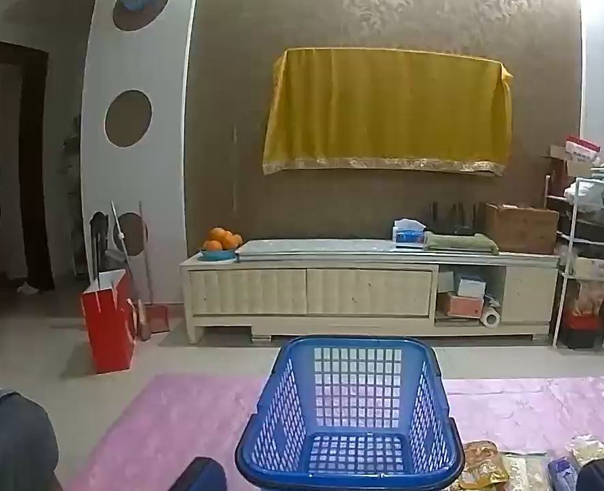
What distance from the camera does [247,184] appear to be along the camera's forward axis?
6.896 ft

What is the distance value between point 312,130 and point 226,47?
26.76 inches

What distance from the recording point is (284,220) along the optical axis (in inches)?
83.20

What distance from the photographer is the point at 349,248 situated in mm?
1823

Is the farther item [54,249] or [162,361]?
[54,249]

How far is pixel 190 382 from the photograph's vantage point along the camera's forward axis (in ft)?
2.19

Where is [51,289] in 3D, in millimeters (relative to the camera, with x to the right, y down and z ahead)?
(-2167, 228, 3085)

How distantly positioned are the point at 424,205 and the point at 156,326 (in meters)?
1.51

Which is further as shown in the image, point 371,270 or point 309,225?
point 309,225

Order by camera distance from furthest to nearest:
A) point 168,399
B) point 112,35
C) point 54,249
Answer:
point 54,249 → point 112,35 → point 168,399

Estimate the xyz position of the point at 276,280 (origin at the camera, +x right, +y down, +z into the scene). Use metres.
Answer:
(-0.108, 0.147, 1.792)

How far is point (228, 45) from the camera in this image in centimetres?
197.7

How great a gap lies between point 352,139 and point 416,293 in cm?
77.6

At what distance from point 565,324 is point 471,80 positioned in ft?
4.14

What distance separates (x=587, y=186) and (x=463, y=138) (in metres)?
0.62

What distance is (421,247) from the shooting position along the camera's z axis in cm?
175.0

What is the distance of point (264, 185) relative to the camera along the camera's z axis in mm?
2091

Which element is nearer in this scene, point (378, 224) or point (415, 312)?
point (415, 312)

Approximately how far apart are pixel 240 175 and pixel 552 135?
159.5 cm

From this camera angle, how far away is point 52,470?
637 millimetres

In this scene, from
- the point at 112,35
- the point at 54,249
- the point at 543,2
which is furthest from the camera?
the point at 54,249

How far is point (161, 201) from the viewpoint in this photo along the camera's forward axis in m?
2.13

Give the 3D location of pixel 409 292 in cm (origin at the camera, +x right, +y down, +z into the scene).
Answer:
(46.0, 20.0, 174.3)
